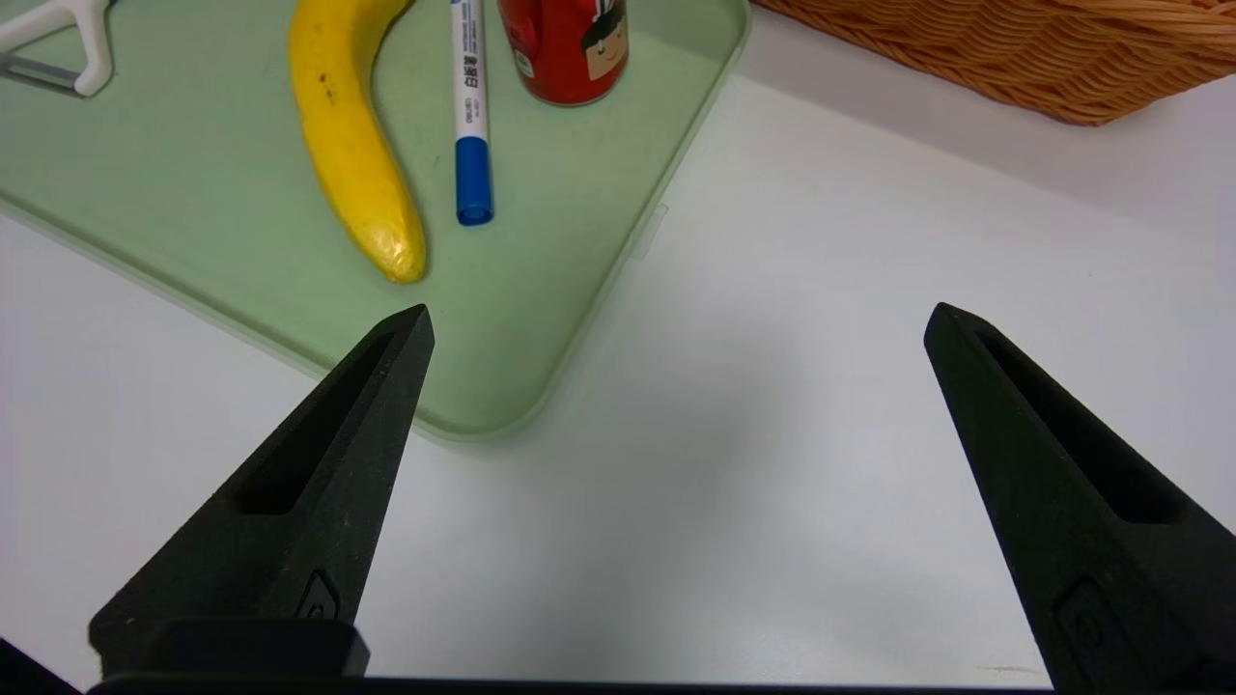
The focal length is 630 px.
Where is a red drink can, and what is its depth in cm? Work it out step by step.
Location: (564, 32)
Edges: (513, 52), (627, 52)
Size in pixels = 627 - 513 = 114 px
True size: about 5.2 cm
Depth = focal length * true size / size in pixels = 630 * 5.2 / 114 = 28.7 cm
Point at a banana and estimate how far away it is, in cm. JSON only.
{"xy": [336, 30], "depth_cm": 28.4}
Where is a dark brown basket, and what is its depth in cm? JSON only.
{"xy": [1075, 59], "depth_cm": 25.8}
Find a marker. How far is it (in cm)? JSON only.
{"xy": [474, 189], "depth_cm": 27.9}
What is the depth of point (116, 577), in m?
0.244
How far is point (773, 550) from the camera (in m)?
0.241
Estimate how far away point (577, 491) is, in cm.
25.0
